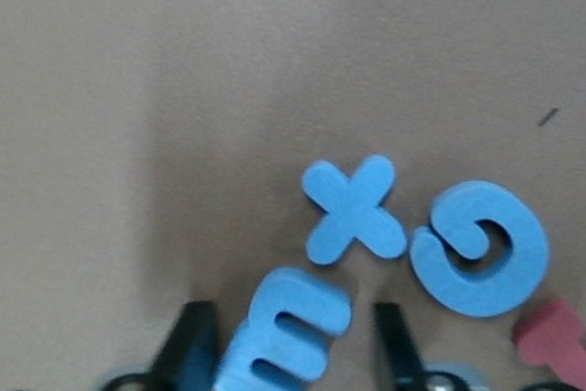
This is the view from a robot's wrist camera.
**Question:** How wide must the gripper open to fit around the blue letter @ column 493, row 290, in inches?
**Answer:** 1.2 inches, roughly.

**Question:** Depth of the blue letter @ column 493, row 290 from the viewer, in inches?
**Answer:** 5.6 inches.

